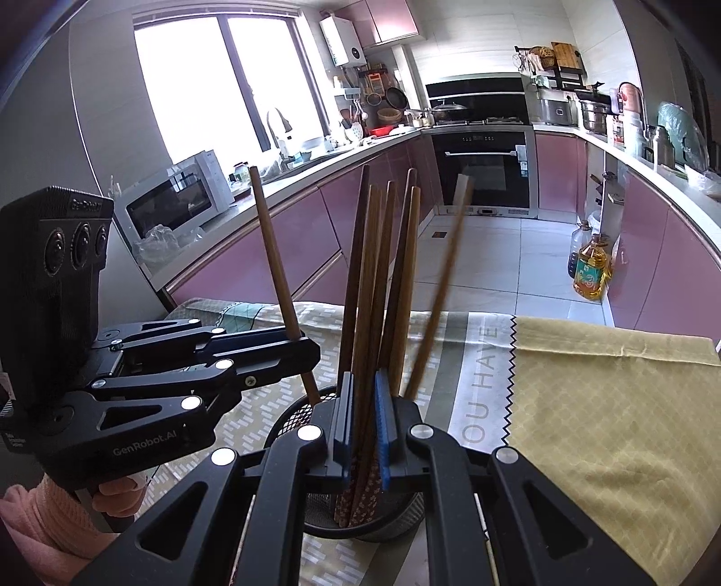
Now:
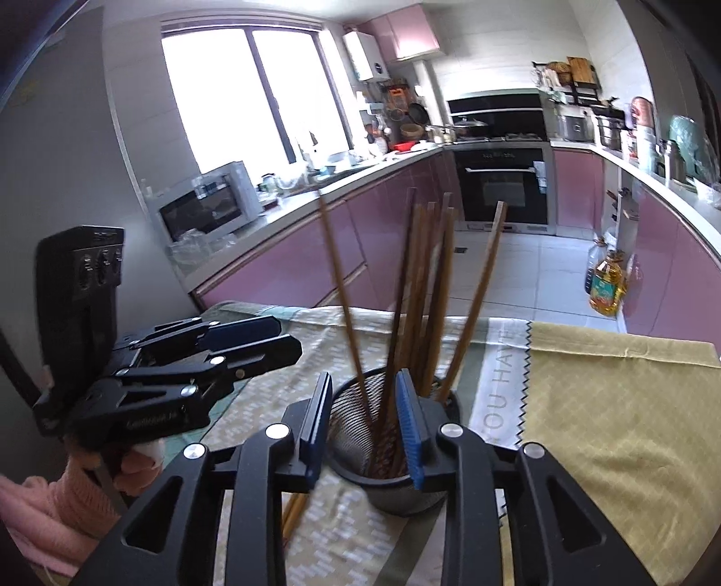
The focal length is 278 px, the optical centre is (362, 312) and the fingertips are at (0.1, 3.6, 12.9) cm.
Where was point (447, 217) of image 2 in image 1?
[410, 198]
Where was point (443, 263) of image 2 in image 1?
[406, 247]
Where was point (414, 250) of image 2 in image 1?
[369, 234]
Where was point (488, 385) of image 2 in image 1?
[468, 391]
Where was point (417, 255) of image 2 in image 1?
[372, 239]
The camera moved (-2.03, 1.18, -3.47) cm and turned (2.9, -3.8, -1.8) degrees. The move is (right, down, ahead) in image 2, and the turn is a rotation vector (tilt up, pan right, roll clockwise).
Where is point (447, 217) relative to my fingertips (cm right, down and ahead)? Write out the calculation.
Same point in image 1: (410, 198)
Lens distortion: too large to triangulate
Estimated depth ≈ 16.1 cm
Right of the camera ≈ 5.3 cm
Down from the camera ≈ -5.9 cm
Offset = (right, down, depth) − fingertips = (5.3, -5.9, 16.1) − (0.1, 3.6, 12.9) = (5.2, -9.5, 3.2) cm
Between the fingers? no
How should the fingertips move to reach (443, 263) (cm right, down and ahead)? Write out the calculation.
Same point in image 1: (406, 247)
Lens distortion: too large to triangulate
Estimated depth ≈ 15.9 cm
Right of the camera ≈ 4.8 cm
Down from the camera ≈ -2.9 cm
Offset = (right, down, depth) − fingertips = (4.8, -2.9, 15.9) − (0.1, 3.6, 12.9) = (4.7, -6.5, 3.0) cm
Between the fingers? no
